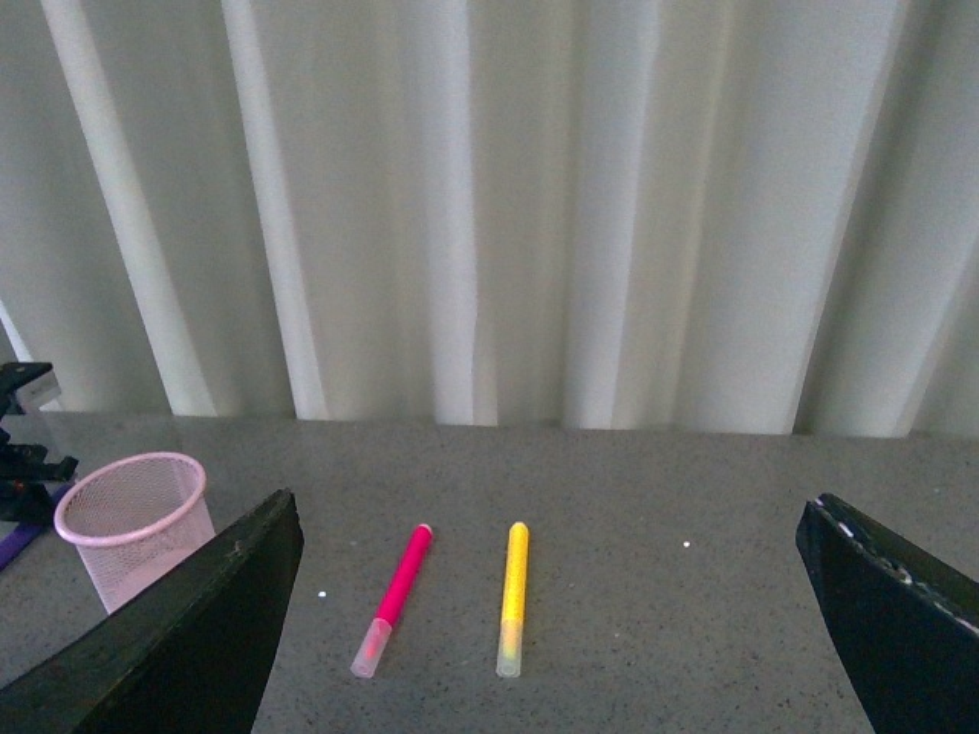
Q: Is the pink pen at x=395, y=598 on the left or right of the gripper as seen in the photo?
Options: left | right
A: left
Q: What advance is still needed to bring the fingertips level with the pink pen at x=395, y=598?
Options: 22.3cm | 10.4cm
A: 22.3cm
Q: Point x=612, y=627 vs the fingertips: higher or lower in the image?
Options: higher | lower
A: lower
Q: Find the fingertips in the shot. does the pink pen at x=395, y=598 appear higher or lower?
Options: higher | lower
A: lower
